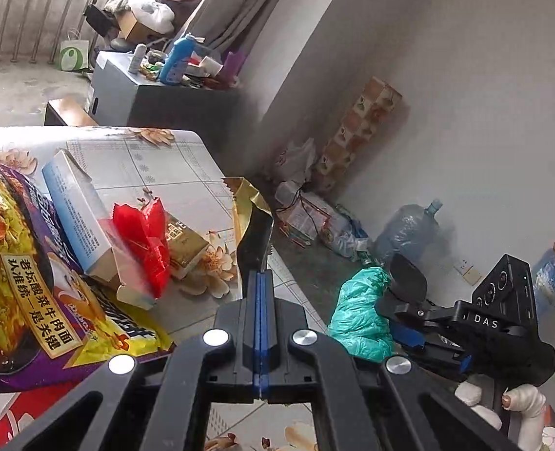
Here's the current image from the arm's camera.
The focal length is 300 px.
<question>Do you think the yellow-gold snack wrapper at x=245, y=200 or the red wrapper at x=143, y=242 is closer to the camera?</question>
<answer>yellow-gold snack wrapper</answer>
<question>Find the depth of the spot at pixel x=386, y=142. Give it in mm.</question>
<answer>1597</answer>
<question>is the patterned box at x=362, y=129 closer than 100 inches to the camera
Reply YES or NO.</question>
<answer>YES</answer>
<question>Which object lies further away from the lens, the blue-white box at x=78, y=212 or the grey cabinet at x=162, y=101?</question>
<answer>grey cabinet</answer>
